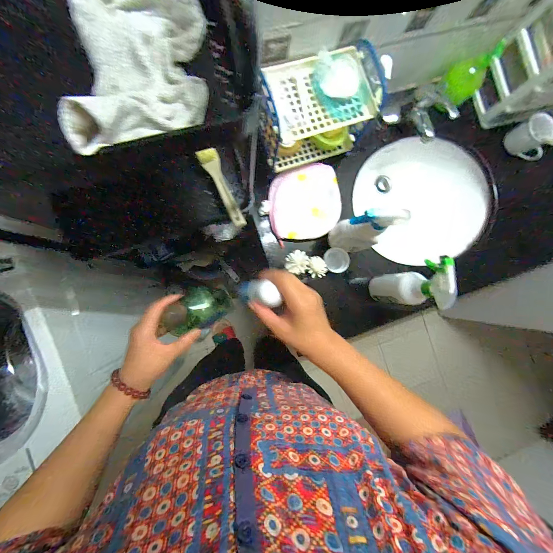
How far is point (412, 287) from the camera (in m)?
0.522
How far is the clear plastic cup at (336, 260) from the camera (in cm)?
61.8
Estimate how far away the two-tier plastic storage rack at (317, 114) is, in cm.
55.2
